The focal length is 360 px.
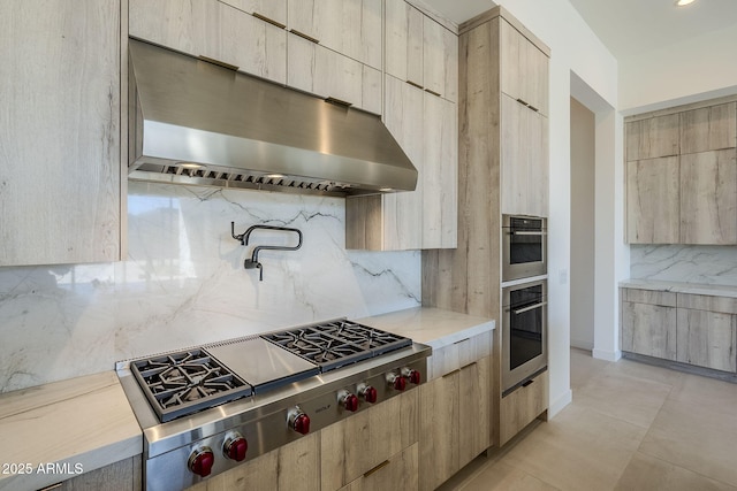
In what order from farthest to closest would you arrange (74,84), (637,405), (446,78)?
(637,405)
(446,78)
(74,84)

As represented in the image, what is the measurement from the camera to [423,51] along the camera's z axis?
2.23 meters

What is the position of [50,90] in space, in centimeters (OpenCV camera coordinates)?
(-92, -45, 105)

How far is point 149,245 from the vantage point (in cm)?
154

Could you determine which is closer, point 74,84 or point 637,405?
point 74,84

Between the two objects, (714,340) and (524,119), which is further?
(714,340)

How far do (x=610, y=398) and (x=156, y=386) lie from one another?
364 cm

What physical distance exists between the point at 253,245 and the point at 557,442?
248cm

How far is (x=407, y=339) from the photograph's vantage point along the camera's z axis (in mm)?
1810

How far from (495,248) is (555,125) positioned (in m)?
1.38

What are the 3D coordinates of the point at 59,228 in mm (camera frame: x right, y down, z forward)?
(-915, -51, 1070)

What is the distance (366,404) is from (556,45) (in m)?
3.14

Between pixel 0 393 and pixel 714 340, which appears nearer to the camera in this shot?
pixel 0 393

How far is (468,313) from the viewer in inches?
97.5

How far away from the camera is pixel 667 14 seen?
129 inches

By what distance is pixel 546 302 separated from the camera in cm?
280

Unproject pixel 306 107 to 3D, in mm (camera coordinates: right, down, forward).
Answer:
(-271, -608, 1592)

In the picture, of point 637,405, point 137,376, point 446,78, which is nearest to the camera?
point 137,376

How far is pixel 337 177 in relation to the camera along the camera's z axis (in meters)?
1.52

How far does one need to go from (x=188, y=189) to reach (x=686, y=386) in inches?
181

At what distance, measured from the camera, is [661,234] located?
4.12 metres

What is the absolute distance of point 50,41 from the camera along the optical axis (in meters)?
1.05

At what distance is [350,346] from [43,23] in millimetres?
1552
